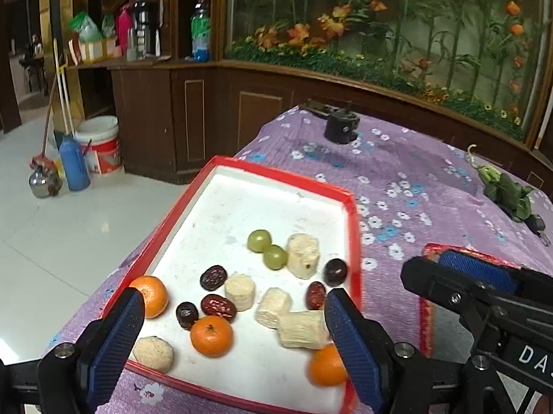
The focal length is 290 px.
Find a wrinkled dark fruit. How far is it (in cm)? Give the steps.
Location: (213, 304)
Edge pixels: (201, 301), (236, 312)
Span in the image = sqrt((236 - 201)^2 + (312 - 301)^2) = 37 px
True span ≈ 3.1 cm
Distance = focal length * true span / span in the image = 290 * 3.1 / 37 = 24.3 cm
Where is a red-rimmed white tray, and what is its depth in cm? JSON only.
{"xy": [233, 198], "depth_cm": 37.7}
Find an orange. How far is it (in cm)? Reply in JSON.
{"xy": [149, 287], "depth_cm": 22.7}
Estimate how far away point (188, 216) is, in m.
0.34
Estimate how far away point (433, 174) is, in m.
0.50
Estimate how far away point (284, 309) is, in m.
0.23
